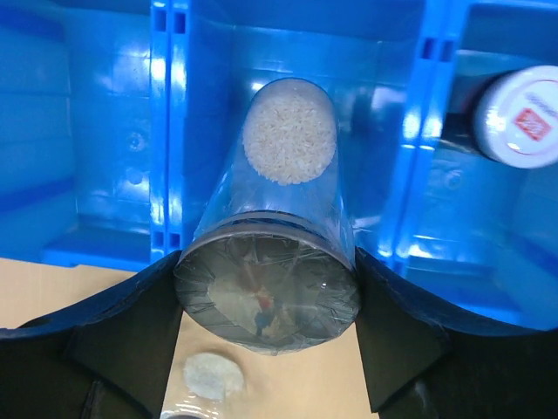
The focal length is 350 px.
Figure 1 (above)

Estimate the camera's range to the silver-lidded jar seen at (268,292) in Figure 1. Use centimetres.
Its depth is about 12.4 centimeters.
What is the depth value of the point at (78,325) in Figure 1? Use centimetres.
Depth: 7.4 centimeters.
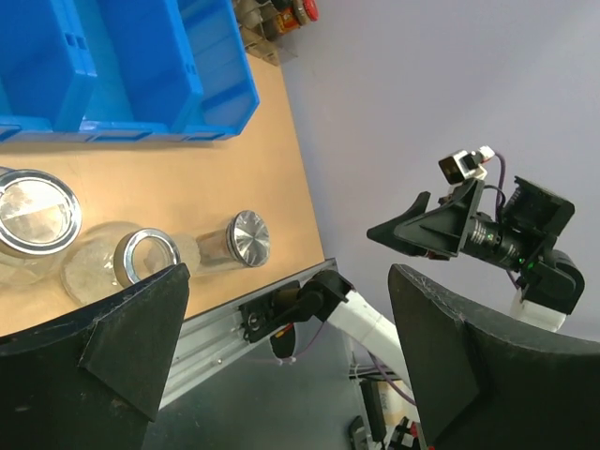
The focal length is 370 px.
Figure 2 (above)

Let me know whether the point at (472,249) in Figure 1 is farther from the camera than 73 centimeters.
no
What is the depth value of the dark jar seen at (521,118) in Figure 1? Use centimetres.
Looks like 21.1 centimeters.
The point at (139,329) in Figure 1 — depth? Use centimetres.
10.0 centimeters, roughly.
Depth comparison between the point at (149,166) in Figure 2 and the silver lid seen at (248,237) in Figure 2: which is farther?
My answer is the point at (149,166) in Figure 2.
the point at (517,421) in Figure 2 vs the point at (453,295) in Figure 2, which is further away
That's the point at (453,295) in Figure 2.
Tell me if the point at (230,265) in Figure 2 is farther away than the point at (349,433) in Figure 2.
no
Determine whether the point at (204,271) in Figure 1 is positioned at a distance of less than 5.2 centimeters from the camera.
no
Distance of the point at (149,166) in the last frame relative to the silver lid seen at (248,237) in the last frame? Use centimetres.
Approximately 19.9 centimeters.
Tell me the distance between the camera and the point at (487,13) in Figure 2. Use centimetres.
Its depth is about 75.2 centimeters.
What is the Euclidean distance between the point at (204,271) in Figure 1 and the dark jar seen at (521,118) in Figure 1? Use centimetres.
They're about 21.3 centimeters apart.
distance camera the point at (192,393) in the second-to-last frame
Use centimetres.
Somewhere near 41.4 centimeters.
